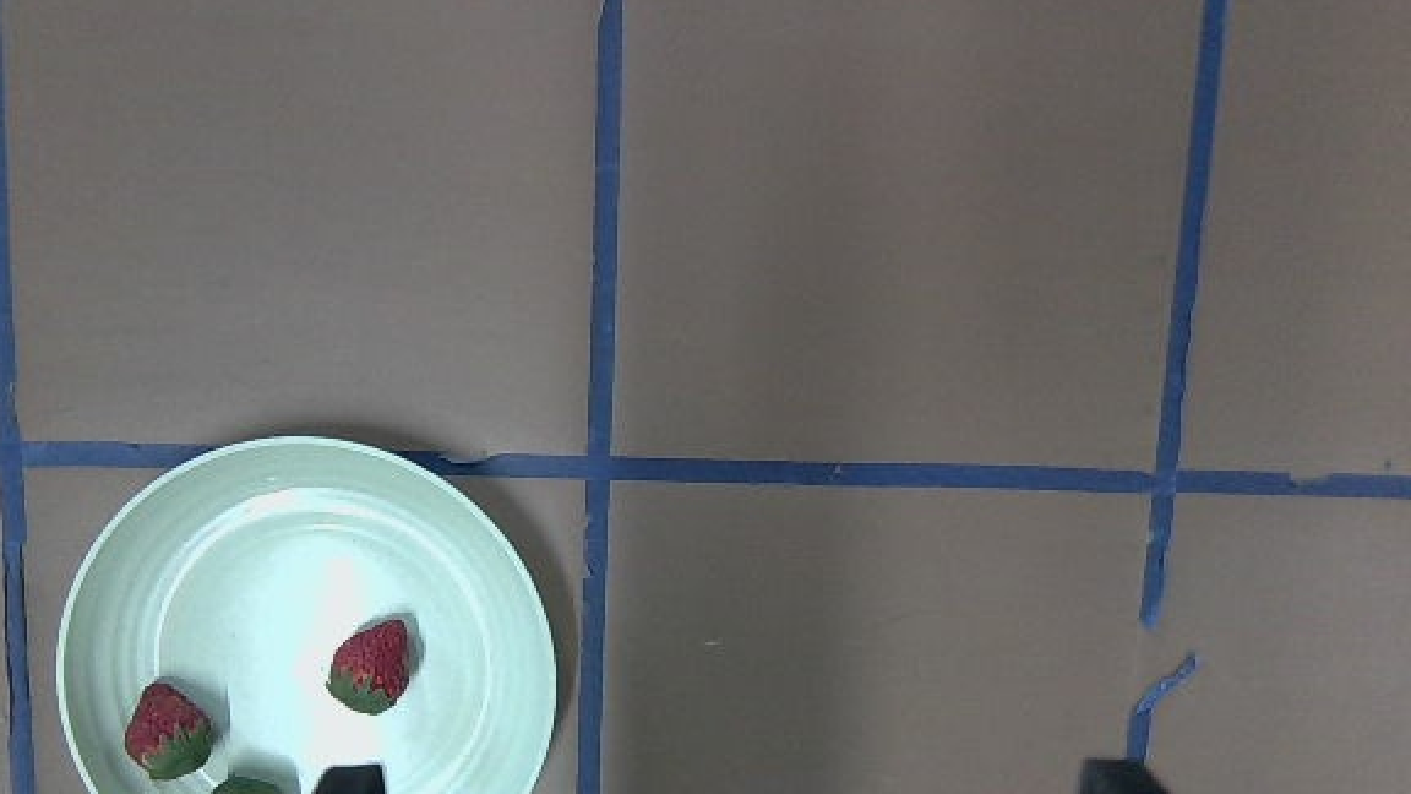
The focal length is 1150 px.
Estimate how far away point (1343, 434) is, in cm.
47.8
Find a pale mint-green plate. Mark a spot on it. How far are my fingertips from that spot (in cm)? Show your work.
Where the fingertips would meet: at (729, 793), depth: about 15.9 cm
Pale mint-green plate: at (226, 582), depth: about 46.2 cm
Ahead = object depth - fingertip depth = 46.2 - 15.9 = 30.3 cm
Right of the fingertips: about -18.1 cm
Down from the fingertips: about -1.2 cm
Total distance = sqrt(ahead^2 + right^2 + down^2) = sqrt(30.3^2 + (-18.1)^2 + (-1.2)^2) = 35.3 cm
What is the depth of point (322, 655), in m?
0.469
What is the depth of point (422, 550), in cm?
46.0
